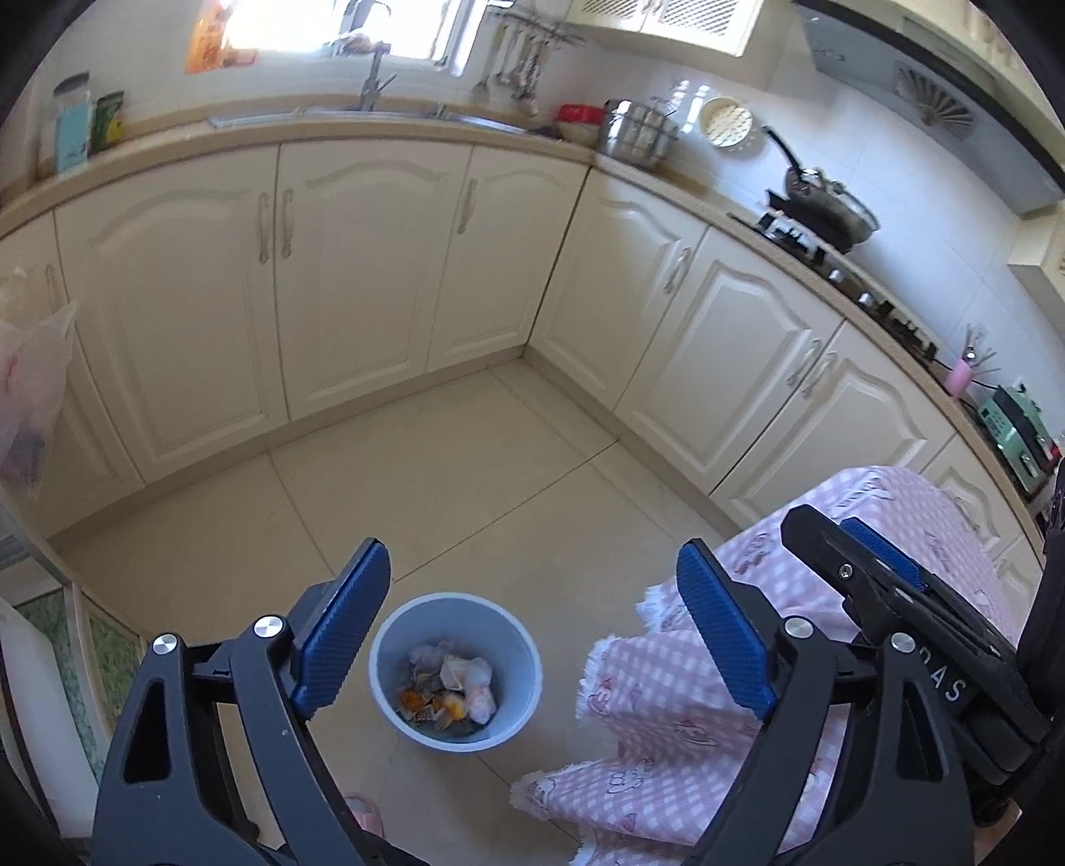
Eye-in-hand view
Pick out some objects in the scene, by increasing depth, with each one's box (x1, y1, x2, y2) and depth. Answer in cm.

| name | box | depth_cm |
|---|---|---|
| light blue trash bin | [369, 592, 542, 753] | 61.0 |
| stainless steel pot | [762, 126, 880, 244] | 74.5 |
| stainless steel pot | [598, 99, 679, 169] | 112.6 |
| red bowl | [556, 104, 604, 125] | 127.0 |

